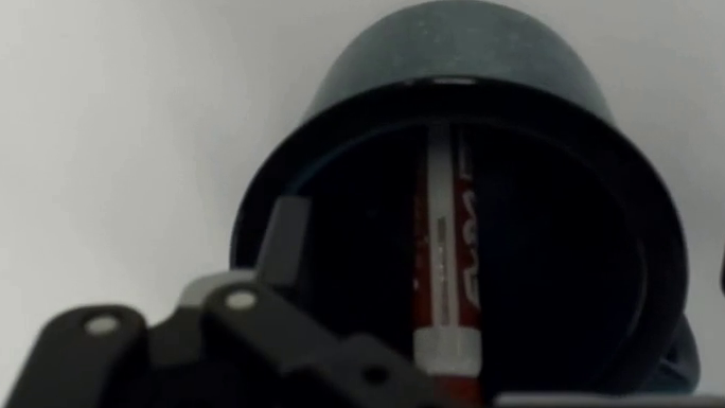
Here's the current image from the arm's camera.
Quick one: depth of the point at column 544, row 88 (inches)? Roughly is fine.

Maybe 6 in.

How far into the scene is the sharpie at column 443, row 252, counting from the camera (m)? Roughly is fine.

Depth: 0.19 m.

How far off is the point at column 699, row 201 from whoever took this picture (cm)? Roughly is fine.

25 cm.

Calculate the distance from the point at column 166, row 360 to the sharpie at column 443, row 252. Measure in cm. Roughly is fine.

Roughly 9 cm in a straight line.

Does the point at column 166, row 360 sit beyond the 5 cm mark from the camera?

yes

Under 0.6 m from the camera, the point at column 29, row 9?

yes

